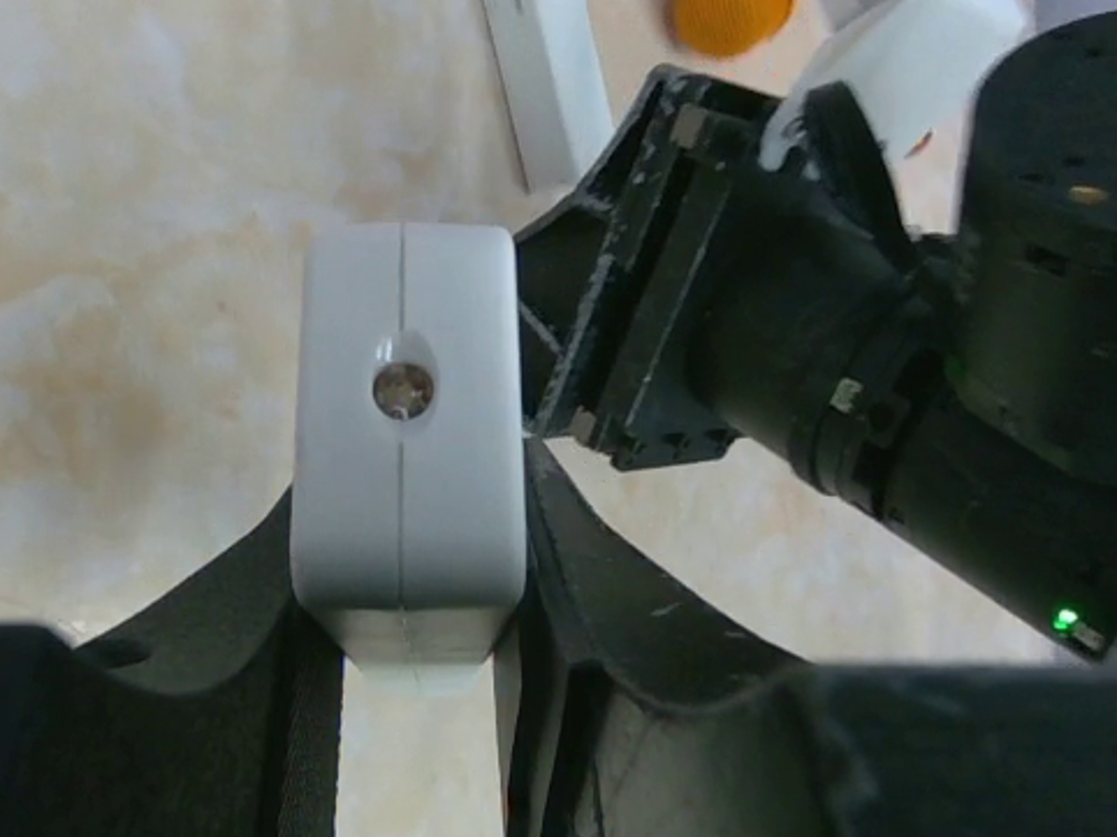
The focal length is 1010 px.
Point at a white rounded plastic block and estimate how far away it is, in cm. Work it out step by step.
Position in the image: (409, 527)
Edges: (295, 455), (520, 455)
Apparent size = 520 - 295 = 225 px
Physical size ≈ 2.1 cm
Distance = focal length * physical size / apparent size = 1010 * 2.1 / 225 = 9.4 cm
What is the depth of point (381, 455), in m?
0.092
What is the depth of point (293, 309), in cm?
29.5
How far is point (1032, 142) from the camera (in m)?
0.140
